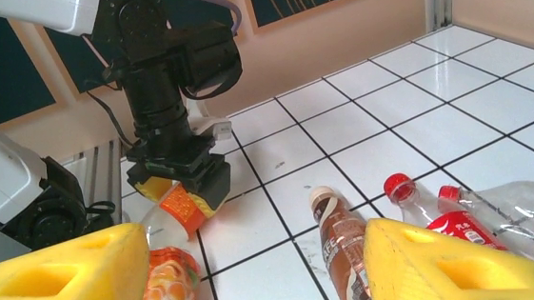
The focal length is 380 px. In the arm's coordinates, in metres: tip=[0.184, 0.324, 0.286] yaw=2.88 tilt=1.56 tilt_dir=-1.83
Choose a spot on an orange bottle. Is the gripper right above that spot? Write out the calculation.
Orange bottle: at (168, 289)
Spot straight below the gripper: below the image
Offset right in the image ~ -0.132 m
Offset up in the image ~ 0.163 m
Image right, in the arm's axes = (cos(yaw), sin(yaw)) = (cos(2.88), sin(2.88)) = (-0.966, 0.259)
Image up, in the arm's axes = (-sin(yaw), cos(yaw)) = (-0.259, -0.966)
Move = offset right * image right + offset up * image up = -0.132 * (-0.966, 0.259) + 0.163 * (-0.259, -0.966) = (0.085, -0.192) m
Goal = tip + move = (0.184, 0.324) + (0.085, -0.192) = (0.269, 0.132) m
Distance to move = sqrt(0.085**2 + (-0.192)**2) = 0.210 m
Lined up (within 0.02 m)? 0.210 >= 0.02, so no
